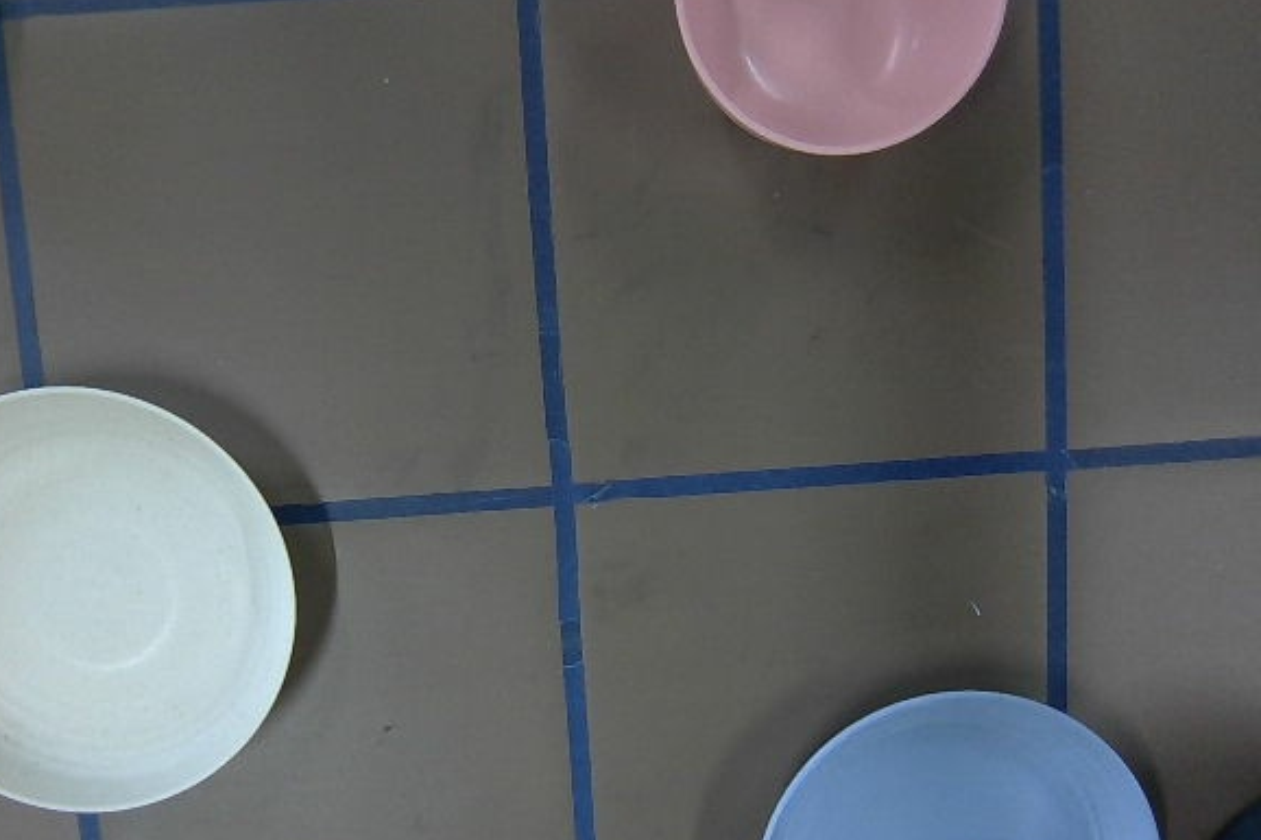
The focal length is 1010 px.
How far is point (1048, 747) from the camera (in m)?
0.492
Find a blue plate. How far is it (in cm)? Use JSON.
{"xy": [939, 773], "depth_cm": 50.3}
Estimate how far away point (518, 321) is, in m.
0.478
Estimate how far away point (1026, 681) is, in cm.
50.2
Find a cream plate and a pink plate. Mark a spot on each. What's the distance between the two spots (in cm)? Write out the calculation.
Cream plate: at (79, 596), depth ~ 48.6 cm
Pink plate: at (821, 68), depth ~ 45.9 cm
Difference across the image ~ 42.7 cm
Depth difference = 48.6 - 45.9 = 2.7 cm
Distance = sqrt(difference across the image**2 + depth difference**2) = sqrt(42.7**2 + 2.7**2) = 42.8 cm
